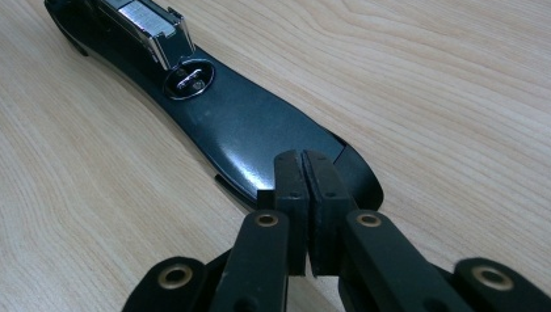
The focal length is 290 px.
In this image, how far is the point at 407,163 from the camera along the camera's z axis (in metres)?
0.132

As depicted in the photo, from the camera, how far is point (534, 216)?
0.116 metres

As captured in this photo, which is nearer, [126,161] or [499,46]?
[126,161]

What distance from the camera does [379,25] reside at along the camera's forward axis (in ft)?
0.579

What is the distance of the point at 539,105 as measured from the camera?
0.142 m

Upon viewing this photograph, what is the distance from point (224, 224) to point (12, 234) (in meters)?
0.098

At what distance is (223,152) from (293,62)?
0.246 feet

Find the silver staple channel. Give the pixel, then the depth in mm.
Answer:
[144, 21], 125 mm

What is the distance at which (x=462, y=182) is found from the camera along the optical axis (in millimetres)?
125

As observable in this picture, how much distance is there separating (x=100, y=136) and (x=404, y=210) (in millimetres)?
155

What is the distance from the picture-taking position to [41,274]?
11.9cm

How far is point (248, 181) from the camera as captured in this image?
119mm

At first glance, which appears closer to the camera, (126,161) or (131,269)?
(131,269)

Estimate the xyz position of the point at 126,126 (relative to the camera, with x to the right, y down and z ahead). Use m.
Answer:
(-0.080, -0.016, 0.152)

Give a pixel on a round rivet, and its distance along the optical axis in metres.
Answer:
[186, 80], 0.141 metres

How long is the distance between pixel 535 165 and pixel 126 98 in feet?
0.681

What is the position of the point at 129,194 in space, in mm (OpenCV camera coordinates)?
(-69, 18, 133)

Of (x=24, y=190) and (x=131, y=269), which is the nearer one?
(x=131, y=269)

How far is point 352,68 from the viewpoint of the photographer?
16.1cm
